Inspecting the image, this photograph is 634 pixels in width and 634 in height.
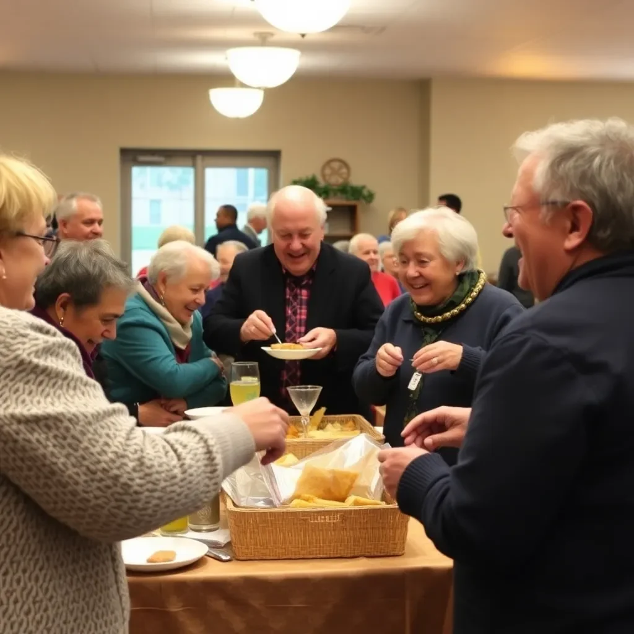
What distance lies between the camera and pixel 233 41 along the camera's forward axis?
7820mm

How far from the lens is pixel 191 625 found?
182 cm

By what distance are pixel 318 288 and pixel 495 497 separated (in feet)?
6.47

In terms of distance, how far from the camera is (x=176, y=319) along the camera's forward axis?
3.21 metres

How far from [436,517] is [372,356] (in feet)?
4.89

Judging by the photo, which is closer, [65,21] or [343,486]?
[343,486]

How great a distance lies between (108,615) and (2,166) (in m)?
0.70

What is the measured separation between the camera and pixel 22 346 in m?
1.18

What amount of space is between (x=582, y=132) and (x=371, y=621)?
1.07m

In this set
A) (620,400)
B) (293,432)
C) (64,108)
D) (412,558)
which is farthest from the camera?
(64,108)

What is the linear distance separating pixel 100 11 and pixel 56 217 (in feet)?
8.25

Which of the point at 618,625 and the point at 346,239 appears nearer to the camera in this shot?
the point at 618,625

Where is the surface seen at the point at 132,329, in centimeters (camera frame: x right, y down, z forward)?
(-62, 4, 299)

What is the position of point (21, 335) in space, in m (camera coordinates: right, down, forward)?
(-0.39, 0.02, 1.19)

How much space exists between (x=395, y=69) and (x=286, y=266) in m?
6.62

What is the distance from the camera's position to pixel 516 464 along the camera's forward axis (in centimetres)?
125

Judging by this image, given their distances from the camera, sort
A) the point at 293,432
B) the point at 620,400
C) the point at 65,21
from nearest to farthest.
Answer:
the point at 620,400
the point at 293,432
the point at 65,21

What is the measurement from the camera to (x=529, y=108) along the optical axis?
394 inches

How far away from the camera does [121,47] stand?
8141 mm

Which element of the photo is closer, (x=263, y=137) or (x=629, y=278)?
(x=629, y=278)

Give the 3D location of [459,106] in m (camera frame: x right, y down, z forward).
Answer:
(1.58, -2.33, 9.94)

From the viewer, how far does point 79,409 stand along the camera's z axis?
1.19 meters

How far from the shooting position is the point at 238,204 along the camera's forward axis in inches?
408
